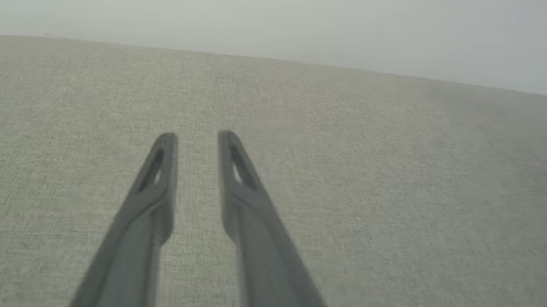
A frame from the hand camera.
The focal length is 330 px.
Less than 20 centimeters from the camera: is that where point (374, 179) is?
nope
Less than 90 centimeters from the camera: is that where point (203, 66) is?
yep
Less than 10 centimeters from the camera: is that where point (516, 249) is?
nope
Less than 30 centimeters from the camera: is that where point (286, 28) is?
nope
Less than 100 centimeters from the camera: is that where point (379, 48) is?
yep
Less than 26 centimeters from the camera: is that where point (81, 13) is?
nope
